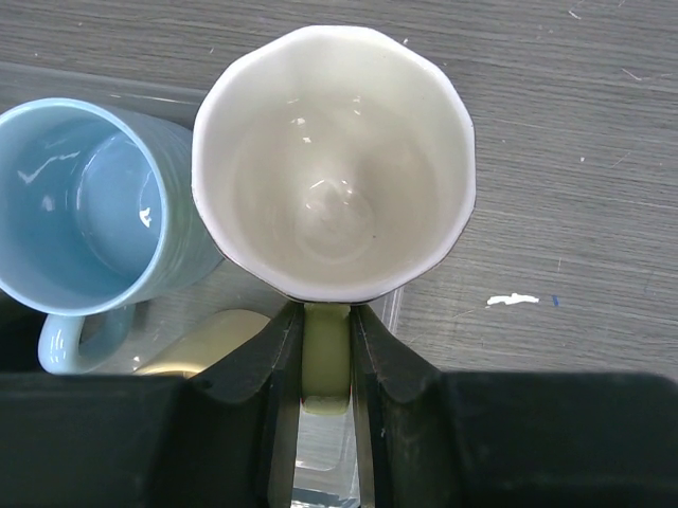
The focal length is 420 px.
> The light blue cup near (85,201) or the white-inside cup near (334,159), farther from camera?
light blue cup
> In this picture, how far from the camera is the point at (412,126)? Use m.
0.137
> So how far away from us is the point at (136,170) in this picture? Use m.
0.247
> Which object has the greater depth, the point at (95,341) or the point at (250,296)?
point at (250,296)
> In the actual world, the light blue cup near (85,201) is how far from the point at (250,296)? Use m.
0.113
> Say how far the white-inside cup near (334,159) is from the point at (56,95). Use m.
0.200
